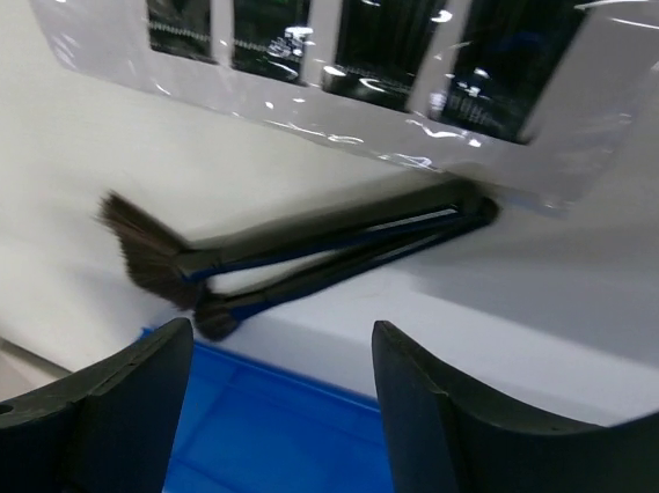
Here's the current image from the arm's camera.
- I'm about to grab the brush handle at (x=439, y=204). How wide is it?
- 0.5 in
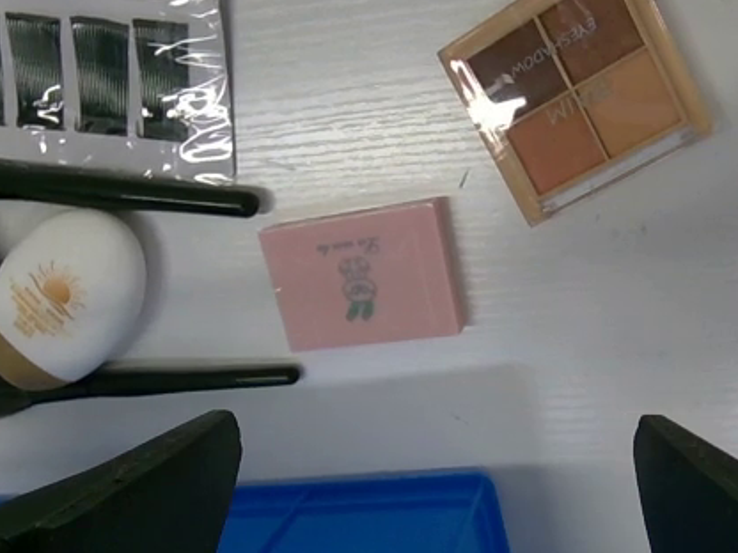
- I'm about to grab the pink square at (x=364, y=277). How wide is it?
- 2.0 in
